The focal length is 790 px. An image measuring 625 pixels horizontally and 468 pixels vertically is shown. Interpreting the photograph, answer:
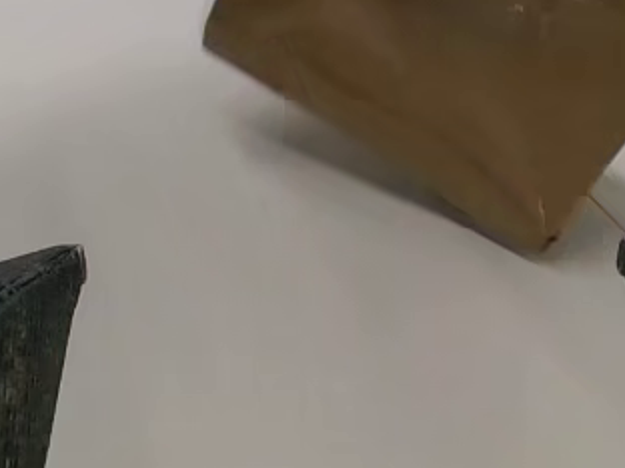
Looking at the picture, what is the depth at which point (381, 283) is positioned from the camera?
1.134 ft

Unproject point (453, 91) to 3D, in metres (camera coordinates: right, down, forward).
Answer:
(0.064, -0.065, 0.360)

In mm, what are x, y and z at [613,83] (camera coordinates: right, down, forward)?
(130, -65, 342)

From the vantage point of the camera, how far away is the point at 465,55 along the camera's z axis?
35.4 cm

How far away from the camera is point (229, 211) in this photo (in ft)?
1.218

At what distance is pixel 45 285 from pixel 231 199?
0.292 metres

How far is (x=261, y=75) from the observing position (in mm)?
378

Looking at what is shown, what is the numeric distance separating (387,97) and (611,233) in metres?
0.131

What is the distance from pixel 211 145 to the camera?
0.412 m

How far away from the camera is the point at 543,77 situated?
348mm

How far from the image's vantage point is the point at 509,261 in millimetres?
368

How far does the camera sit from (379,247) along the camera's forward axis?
36.5 centimetres

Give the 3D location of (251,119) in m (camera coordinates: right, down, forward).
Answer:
(-0.034, -0.064, 0.436)

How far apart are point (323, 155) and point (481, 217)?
0.092 m

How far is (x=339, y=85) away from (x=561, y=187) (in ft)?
0.365

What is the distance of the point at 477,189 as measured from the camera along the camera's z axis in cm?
37.0

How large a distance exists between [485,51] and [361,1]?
0.060 m
